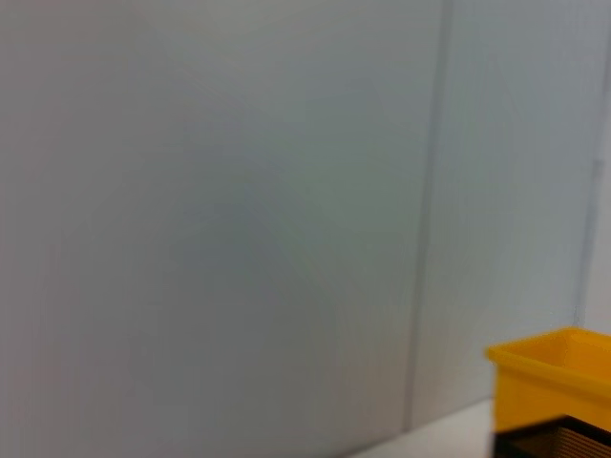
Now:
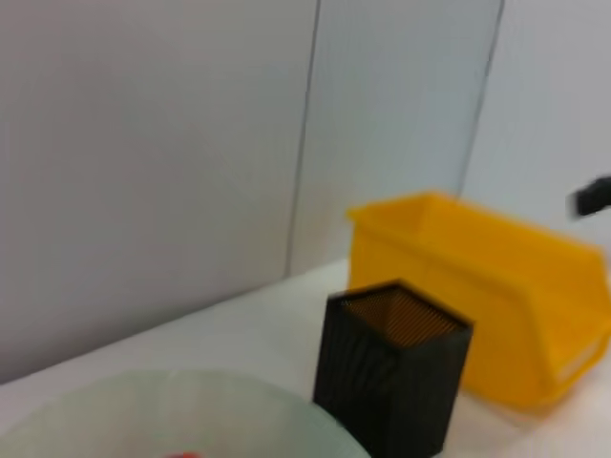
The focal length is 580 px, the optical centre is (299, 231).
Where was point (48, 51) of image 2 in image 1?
[198, 189]
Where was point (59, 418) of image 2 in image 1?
out of view
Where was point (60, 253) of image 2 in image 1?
[197, 396]
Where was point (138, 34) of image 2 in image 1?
[277, 173]
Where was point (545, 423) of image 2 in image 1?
out of view
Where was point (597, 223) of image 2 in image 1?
out of view
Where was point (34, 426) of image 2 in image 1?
out of view
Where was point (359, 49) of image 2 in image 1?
[475, 183]
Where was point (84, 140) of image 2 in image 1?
[225, 276]
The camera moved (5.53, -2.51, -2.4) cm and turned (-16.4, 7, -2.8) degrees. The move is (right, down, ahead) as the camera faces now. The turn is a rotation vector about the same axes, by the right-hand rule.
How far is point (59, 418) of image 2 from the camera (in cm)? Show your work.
Match in image 1: out of view, so can't triangulate
Depth by eye ≈ 34.9 cm
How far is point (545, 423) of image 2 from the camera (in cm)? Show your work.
Match in image 1: out of view, so can't triangulate
Depth by eye ≈ 48.6 cm
